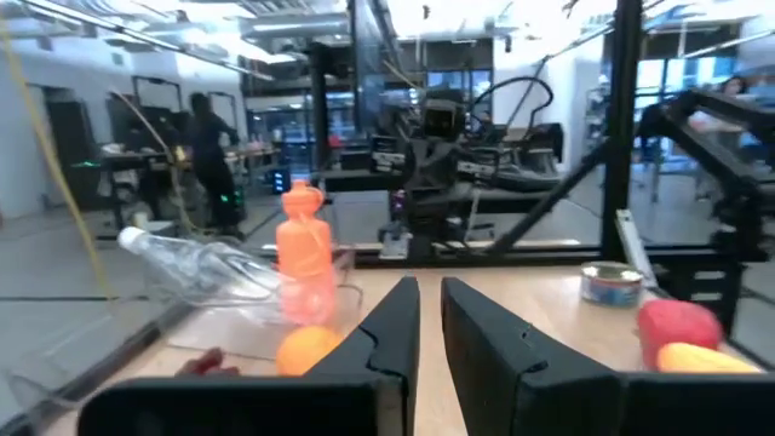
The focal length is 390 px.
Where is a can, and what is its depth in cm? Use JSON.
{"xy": [612, 280], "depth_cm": 57.5}
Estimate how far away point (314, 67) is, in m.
1.23
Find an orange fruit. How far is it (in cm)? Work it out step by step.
Position in the image: (310, 340)
Edges: (277, 369), (328, 328)
Size in pixels = √((328 − 277)² + (369 − 328)²) = 65 px
Actual size ≈ 6.0 cm
Depth = focal length × actual size / size in pixels = 390 × 6.0 / 65 = 36.0 cm
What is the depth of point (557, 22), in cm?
493.5
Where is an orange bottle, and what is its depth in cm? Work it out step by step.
Position in the image: (303, 235)
Edges: (277, 254), (330, 250)
Size in pixels = √((330 − 277)² + (254 − 250)²) = 53 px
Actual size ≈ 7.1 cm
Depth = focal length × actual size / size in pixels = 390 × 7.1 / 53 = 52.2 cm
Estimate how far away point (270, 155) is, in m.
5.42
